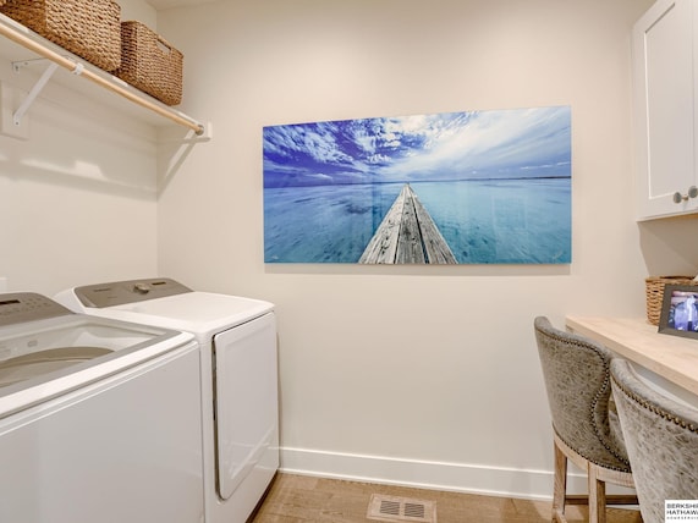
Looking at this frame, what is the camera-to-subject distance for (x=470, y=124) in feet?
5.57

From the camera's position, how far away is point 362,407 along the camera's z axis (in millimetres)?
1862

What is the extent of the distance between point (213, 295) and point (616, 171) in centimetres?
212

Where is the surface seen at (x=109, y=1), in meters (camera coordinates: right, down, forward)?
(-0.97, -1.06, 1.44)

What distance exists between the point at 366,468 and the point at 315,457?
0.93 ft

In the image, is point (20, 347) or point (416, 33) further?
point (416, 33)

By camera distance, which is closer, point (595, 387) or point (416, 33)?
point (595, 387)

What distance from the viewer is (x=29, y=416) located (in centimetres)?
71

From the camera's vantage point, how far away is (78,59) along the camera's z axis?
1362 millimetres

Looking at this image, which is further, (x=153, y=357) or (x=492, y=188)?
(x=492, y=188)

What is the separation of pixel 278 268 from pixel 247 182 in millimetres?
520

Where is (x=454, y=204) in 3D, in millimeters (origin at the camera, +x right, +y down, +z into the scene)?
(537, -288, 1716)

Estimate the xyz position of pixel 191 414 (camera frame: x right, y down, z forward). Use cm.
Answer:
(-52, 51, 116)

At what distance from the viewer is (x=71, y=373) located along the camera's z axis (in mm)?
830

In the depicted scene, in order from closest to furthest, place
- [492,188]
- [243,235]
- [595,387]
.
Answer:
[595,387], [492,188], [243,235]

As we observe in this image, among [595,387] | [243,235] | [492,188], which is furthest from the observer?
[243,235]

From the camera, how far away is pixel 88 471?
805 mm

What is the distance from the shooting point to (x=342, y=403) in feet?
6.18

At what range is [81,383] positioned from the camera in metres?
0.81

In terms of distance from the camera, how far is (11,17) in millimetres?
1243

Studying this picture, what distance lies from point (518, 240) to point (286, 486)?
175 centimetres

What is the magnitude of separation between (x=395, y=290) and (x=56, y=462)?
55.2 inches

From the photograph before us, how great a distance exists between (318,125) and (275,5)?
2.41 ft
